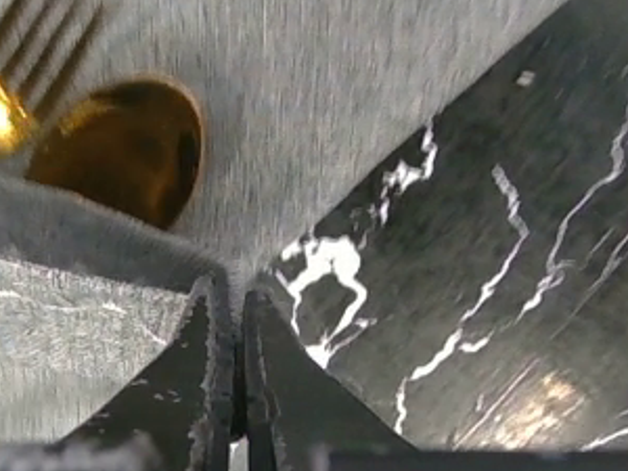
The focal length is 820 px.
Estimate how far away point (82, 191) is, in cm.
22.0
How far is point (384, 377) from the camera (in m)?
0.239
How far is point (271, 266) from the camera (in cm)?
23.4
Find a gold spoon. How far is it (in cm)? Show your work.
Pixel: (126, 147)
Opposite edges: (64, 116), (199, 167)
Apparent size = √((199 - 64)² + (167 - 116)²) = 144 px
Real size ≈ 4.0 cm
Distance from the camera = focal length · real size / apparent size = 820 · 4.0 / 144 = 22.8 cm
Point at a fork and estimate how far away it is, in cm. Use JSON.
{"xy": [1, 99], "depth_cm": 22.8}
